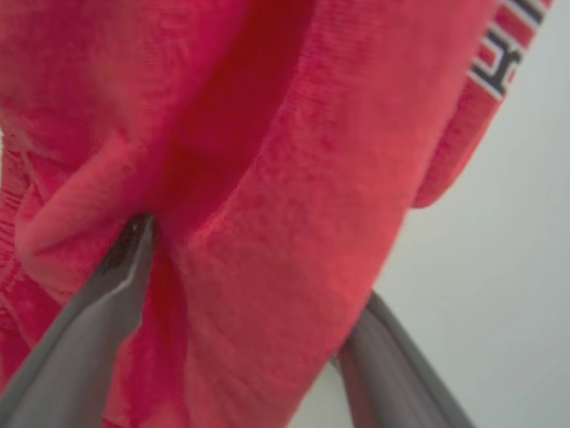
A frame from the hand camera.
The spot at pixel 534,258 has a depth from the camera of 473 millimeters.
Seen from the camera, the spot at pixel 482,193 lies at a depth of 491 millimeters.
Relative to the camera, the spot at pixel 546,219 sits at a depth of 458 millimeters.
